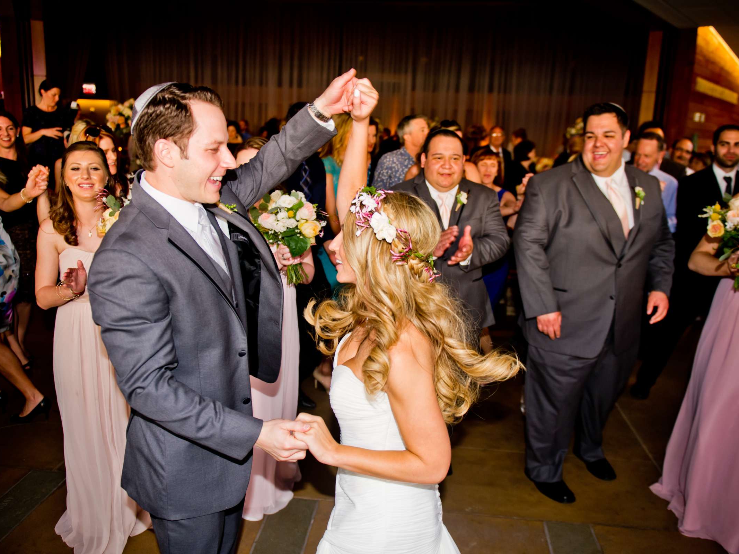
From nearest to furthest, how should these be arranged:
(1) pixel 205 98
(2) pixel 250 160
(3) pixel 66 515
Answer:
(1) pixel 205 98 < (2) pixel 250 160 < (3) pixel 66 515

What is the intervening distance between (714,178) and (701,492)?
287 centimetres

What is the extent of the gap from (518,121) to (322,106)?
1213 cm

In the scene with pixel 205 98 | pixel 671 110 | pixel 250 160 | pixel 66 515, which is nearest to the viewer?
pixel 205 98

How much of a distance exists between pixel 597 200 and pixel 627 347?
0.85 metres

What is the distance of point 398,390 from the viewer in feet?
5.13

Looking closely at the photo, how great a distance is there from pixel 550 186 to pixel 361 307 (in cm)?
167

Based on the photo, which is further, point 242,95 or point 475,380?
point 242,95

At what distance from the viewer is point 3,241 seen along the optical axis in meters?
3.91

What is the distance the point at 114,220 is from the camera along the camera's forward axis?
2.53 metres

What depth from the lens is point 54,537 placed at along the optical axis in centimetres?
271

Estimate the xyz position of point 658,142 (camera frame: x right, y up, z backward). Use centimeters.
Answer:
(251, 117, -493)

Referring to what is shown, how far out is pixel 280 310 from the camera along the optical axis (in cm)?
196

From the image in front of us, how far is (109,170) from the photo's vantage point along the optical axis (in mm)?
2919

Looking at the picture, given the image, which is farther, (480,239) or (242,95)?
(242,95)

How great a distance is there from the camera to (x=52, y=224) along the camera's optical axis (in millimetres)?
2675

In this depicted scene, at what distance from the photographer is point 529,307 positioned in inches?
119

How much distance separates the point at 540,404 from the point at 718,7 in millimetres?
7705

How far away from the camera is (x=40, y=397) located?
385 centimetres

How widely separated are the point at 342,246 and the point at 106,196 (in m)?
1.43

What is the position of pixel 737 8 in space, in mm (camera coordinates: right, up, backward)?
(5070, 3710, -7778)

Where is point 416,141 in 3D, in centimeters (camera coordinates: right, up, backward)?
(40, 115, -483)

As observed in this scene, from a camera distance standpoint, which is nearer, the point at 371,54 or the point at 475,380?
the point at 475,380
